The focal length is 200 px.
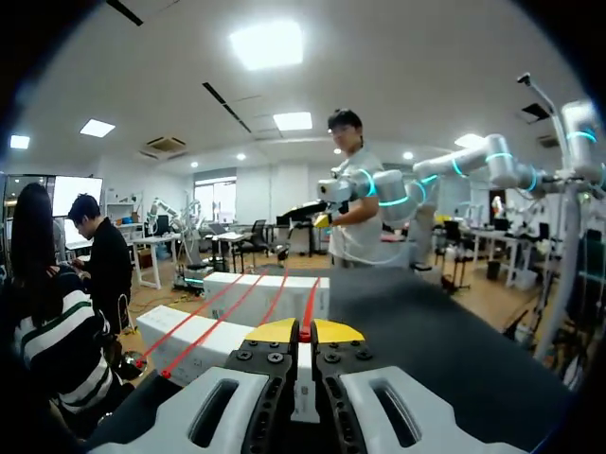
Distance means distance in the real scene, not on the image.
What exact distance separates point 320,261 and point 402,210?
3.783 meters

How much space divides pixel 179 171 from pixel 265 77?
4419mm

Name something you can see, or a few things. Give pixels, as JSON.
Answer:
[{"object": "red tape", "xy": [308, 313]}, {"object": "blocks", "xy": [270, 296]}]

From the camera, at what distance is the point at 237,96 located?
6.890 feet

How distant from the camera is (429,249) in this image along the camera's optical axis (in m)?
2.395

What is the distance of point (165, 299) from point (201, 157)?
11.187ft

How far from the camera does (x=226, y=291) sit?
15.52 inches

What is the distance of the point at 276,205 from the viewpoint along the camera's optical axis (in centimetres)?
535.1

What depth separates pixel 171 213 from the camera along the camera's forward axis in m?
2.307

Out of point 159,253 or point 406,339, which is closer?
point 406,339

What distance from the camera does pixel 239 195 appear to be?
5.351m

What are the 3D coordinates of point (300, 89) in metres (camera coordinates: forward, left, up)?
(2.098, 0.089, 1.863)

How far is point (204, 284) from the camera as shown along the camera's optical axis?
0.397m

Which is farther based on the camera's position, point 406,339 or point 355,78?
point 355,78

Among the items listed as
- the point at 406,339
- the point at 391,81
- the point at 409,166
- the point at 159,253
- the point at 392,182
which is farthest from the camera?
the point at 409,166

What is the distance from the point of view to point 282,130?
3459 millimetres

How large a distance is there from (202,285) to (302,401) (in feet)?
8.828

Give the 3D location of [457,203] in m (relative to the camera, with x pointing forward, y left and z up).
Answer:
(4.493, -4.266, 0.854)
